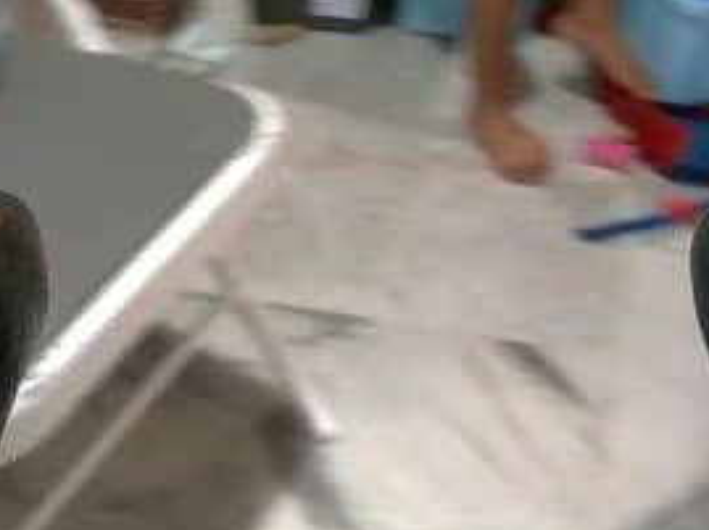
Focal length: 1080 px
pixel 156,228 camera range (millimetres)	732
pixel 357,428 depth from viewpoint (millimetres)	1125
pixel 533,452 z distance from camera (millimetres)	1112
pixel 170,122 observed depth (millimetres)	819
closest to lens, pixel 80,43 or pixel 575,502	pixel 80,43
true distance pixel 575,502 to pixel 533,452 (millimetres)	68
